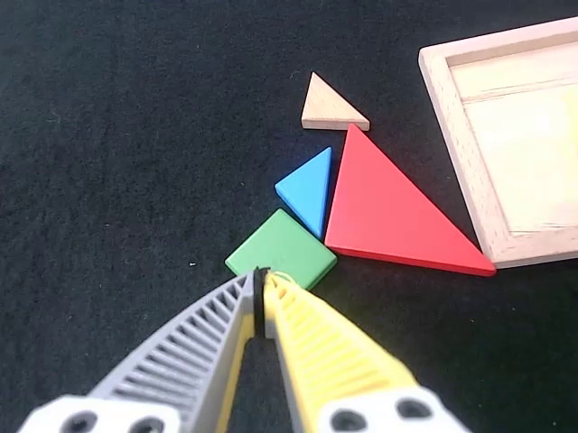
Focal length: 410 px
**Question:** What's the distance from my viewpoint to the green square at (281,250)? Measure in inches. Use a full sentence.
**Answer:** The scene depth at the green square at (281,250) is 6.7 inches.

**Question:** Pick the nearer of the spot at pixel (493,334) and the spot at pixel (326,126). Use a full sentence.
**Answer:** Between the spot at pixel (493,334) and the spot at pixel (326,126), the one closer to the camera is the spot at pixel (493,334).

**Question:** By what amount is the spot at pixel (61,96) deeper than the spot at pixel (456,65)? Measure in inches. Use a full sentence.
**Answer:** The difference in camera distance, the spot at pixel (61,96) minus the spot at pixel (456,65), is 2.0 inches.

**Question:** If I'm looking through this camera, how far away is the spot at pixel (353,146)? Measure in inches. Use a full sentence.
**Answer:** The z-distance from the camera to the spot at pixel (353,146) is 7.4 inches.

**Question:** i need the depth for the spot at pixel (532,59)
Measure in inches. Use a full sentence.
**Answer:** From the viewpoint of this photo, the spot at pixel (532,59) is 7.5 inches away.

